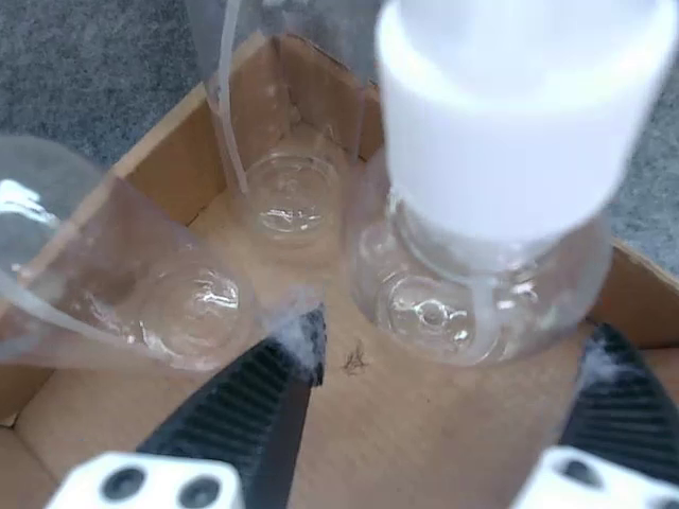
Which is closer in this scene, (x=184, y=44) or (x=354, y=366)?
(x=354, y=366)

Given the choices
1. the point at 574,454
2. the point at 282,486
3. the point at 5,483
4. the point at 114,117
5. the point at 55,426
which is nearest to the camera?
the point at 574,454

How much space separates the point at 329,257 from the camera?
6.38 inches

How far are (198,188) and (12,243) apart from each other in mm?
89

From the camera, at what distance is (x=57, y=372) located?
0.162 metres

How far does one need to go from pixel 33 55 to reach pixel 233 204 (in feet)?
0.402

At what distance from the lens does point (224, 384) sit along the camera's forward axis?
99mm

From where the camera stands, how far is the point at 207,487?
0.074m

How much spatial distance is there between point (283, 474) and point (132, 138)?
14.6cm

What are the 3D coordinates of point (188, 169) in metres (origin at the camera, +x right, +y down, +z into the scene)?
(-0.048, -0.027, 0.151)

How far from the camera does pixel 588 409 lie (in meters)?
0.088

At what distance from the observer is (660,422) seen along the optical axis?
3.17 inches

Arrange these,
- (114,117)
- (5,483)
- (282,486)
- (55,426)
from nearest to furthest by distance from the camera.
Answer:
(282,486), (5,483), (55,426), (114,117)

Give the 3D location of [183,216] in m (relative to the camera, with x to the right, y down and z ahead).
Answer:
(-0.053, -0.013, 0.163)

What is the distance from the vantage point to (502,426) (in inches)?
5.52

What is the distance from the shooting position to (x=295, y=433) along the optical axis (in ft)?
0.344

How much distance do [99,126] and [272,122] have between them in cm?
7.9

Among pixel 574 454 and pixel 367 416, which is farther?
pixel 367 416

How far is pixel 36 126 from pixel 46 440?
123 mm

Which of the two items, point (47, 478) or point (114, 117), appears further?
point (114, 117)

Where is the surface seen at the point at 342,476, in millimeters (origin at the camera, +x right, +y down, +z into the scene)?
(1, 66, 142)

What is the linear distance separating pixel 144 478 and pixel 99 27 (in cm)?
20.1

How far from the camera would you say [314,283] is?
0.525 ft
